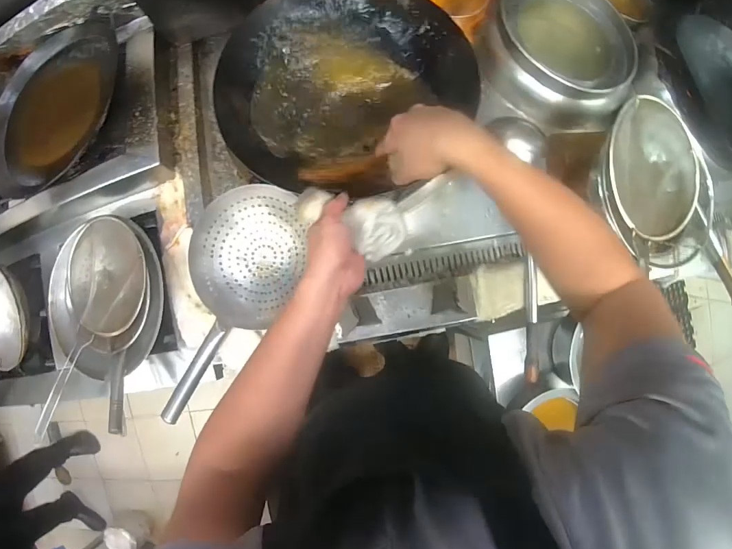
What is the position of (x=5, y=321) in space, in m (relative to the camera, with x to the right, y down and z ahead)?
(-0.872, 0.100, 0.736)

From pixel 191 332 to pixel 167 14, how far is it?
27.44 inches

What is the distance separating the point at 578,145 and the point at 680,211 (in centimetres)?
27.1

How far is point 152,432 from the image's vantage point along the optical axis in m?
1.413

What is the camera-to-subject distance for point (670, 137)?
569 millimetres

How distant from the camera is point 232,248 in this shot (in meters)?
0.756

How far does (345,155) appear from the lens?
657 millimetres

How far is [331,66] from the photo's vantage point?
2.330 feet

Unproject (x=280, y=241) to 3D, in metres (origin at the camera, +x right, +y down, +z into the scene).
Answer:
(-0.157, -0.061, 0.761)

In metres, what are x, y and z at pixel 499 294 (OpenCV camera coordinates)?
(0.240, 0.034, 0.728)

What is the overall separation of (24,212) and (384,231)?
0.834 metres

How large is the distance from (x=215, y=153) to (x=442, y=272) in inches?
20.47

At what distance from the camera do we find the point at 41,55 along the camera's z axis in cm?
62.5

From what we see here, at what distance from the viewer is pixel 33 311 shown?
79.5 centimetres

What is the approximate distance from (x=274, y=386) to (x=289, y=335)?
58 millimetres

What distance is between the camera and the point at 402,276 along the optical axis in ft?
2.664

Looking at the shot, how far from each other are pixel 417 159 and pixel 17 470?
7.180ft

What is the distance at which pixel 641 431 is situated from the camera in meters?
0.191
